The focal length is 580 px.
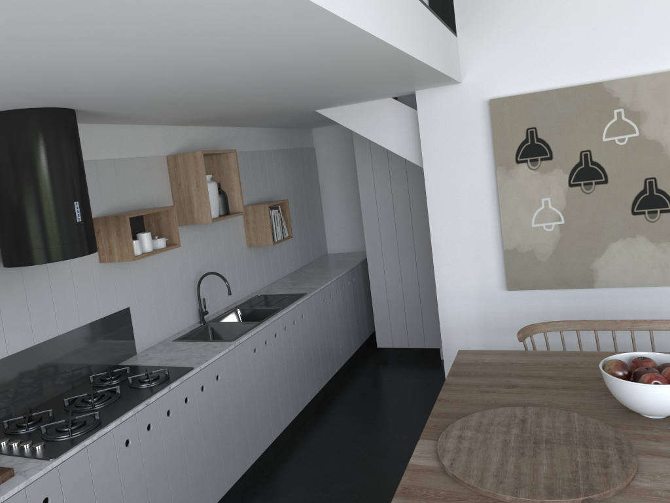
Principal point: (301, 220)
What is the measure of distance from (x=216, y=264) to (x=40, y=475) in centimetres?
235

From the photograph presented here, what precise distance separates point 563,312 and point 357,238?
290 cm

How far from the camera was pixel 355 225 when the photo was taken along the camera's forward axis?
6.32m

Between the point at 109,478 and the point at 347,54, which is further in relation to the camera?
the point at 109,478

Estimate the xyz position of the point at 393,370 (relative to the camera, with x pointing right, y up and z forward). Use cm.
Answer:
(82, -133, 514)

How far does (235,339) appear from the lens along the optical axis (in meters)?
3.56

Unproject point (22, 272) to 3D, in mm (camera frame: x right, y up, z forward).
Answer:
(-1364, -252, 2828)

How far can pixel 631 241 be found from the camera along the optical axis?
3.39 meters

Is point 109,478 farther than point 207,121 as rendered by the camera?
No

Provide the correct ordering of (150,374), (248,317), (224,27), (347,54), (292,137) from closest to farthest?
(224,27), (347,54), (150,374), (248,317), (292,137)

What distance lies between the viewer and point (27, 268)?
2857mm

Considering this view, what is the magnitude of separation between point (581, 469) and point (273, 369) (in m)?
2.44

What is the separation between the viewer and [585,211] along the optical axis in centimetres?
347

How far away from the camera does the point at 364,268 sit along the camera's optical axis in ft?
19.2

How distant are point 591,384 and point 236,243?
9.71 ft

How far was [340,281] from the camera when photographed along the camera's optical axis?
204 inches

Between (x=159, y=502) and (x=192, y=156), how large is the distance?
82.1 inches

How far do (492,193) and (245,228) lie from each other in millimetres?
2040

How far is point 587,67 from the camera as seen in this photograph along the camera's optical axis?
341 cm

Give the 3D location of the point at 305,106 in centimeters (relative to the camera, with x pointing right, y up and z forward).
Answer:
(2, 77, 390)

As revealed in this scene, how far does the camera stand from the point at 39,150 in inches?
98.9

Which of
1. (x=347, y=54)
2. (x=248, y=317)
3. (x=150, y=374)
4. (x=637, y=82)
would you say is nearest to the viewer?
(x=347, y=54)

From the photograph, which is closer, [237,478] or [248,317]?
[237,478]
